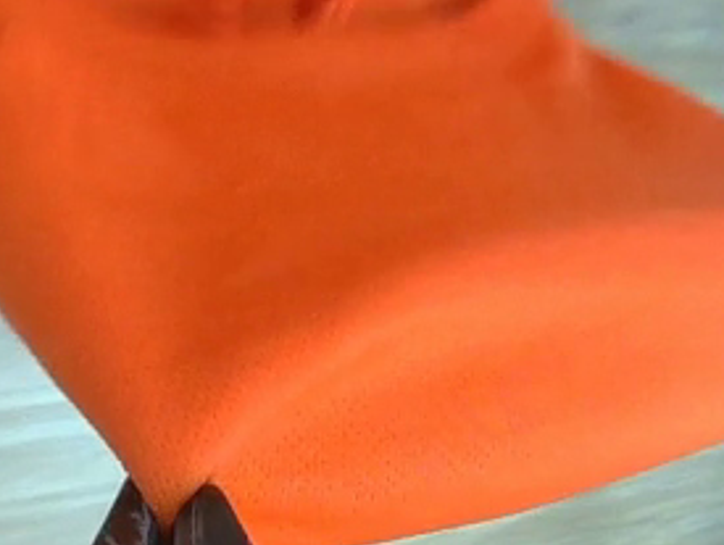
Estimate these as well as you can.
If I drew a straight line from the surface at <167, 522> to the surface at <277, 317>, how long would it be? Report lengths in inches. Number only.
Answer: 1.9
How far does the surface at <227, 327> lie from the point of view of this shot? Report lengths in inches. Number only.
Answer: 6.3
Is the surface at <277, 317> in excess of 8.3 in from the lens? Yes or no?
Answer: no
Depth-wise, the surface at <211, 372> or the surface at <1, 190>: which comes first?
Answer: surface at <211, 372>
